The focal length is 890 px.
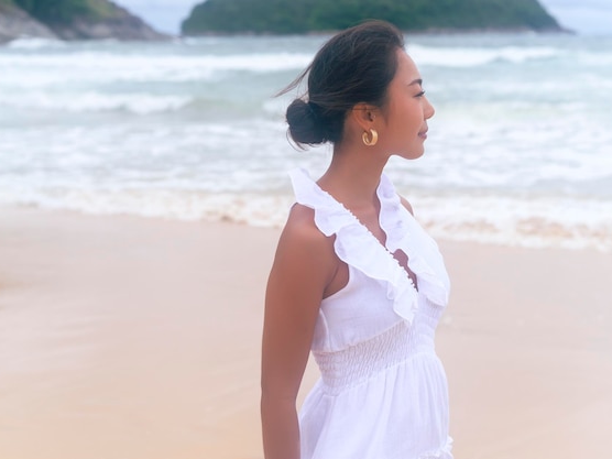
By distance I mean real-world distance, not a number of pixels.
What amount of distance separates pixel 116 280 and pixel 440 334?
2.08m

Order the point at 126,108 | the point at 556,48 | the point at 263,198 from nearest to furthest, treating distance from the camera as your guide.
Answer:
1. the point at 263,198
2. the point at 126,108
3. the point at 556,48

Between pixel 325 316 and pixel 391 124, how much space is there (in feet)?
1.32

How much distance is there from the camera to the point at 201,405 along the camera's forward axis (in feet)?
12.0

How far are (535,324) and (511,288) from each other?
63 cm

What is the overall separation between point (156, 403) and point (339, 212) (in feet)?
7.24

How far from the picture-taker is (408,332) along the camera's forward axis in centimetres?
177

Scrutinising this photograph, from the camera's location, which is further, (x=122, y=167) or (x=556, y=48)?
(x=556, y=48)

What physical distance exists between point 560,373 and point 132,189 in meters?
5.60

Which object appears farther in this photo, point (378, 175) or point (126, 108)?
point (126, 108)

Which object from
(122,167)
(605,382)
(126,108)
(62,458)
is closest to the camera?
(62,458)

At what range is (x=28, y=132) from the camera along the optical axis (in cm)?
1372

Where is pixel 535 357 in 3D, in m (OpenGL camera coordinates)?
(1.09, -0.61, -4.24)

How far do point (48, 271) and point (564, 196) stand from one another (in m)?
4.99

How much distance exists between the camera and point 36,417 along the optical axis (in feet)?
11.6

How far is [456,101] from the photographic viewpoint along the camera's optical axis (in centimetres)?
1739

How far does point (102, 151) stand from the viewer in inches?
460

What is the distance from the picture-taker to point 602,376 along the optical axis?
4000 millimetres

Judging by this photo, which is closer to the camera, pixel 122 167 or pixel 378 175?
pixel 378 175

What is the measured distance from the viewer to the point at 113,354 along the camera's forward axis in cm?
421

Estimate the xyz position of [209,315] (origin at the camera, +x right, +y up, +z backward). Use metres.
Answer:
(-0.51, -0.46, -4.74)

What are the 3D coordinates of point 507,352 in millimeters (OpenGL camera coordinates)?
(967, -590, -4275)

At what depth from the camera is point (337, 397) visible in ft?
5.85
